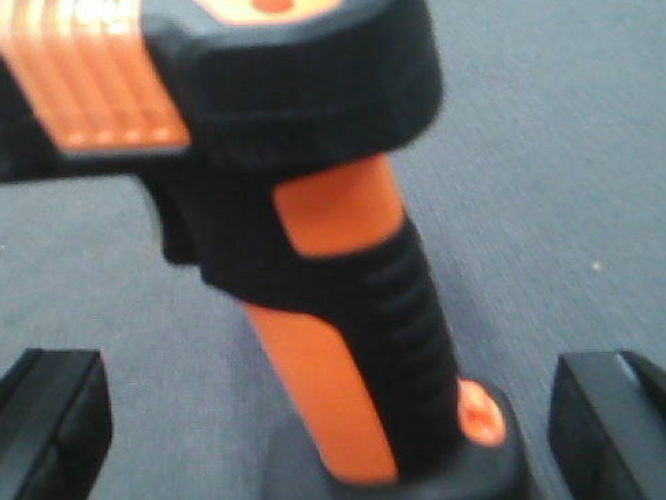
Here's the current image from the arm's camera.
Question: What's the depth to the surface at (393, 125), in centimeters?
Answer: 11.1

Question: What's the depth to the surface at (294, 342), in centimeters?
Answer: 15.4

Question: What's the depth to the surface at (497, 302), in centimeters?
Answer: 26.4

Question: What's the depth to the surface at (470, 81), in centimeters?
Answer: 40.6

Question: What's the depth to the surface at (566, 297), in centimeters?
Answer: 25.6

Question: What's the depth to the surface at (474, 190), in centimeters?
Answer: 32.4

